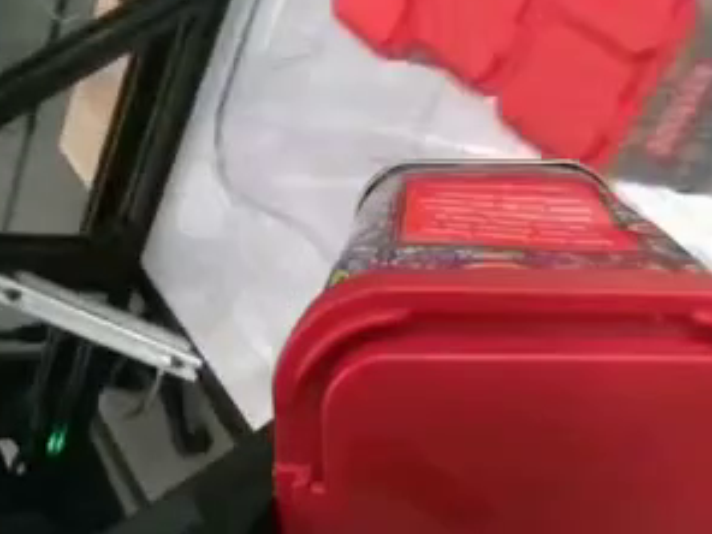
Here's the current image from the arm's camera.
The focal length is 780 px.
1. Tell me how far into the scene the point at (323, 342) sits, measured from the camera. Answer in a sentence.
It's 0.07 metres away.
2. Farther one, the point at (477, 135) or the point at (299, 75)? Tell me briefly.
The point at (299, 75), by depth.
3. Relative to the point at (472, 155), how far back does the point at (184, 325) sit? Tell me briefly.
Roughly 0.22 metres.
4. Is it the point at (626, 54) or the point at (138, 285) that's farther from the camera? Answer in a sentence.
It's the point at (138, 285).
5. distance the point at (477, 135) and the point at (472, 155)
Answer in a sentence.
They're about 0.01 metres apart.
